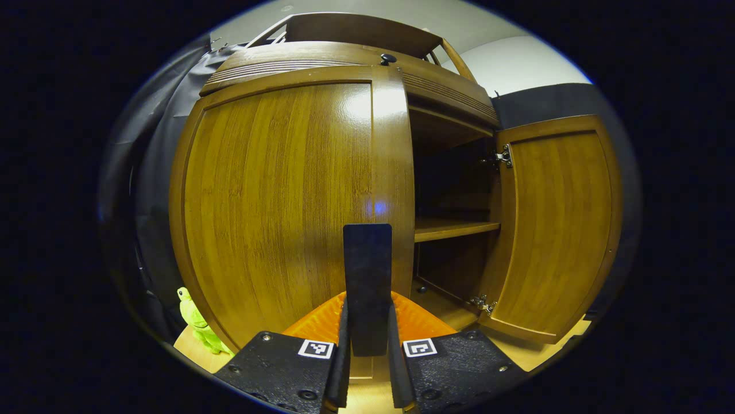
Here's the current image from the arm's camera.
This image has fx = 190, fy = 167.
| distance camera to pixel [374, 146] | 15.5cm |
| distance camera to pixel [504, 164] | 27.4cm |
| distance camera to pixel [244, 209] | 13.6cm |
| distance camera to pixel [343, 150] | 15.4cm |
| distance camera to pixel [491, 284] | 30.5cm |
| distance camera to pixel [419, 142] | 39.4cm |
